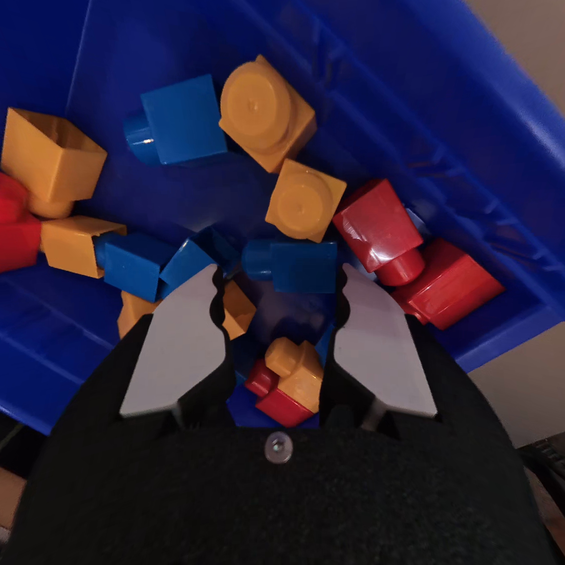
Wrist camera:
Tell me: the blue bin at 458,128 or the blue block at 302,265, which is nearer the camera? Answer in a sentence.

Comparing the blue bin at 458,128 with the blue block at 302,265, the nearer to the camera is the blue bin.

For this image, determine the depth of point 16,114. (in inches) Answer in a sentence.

Point 16,114 sits 4.9 inches from the camera.

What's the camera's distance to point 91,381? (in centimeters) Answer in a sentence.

Along the camera's viewing axis, point 91,381 is 6.6 centimeters out.

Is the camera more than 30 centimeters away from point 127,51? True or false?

False.

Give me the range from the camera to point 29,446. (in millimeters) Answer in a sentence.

The camera sees point 29,446 at a depth of 262 millimeters.

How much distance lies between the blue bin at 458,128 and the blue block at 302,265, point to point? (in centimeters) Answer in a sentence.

The Euclidean distance from the blue bin at 458,128 to the blue block at 302,265 measures 8.9 centimeters.

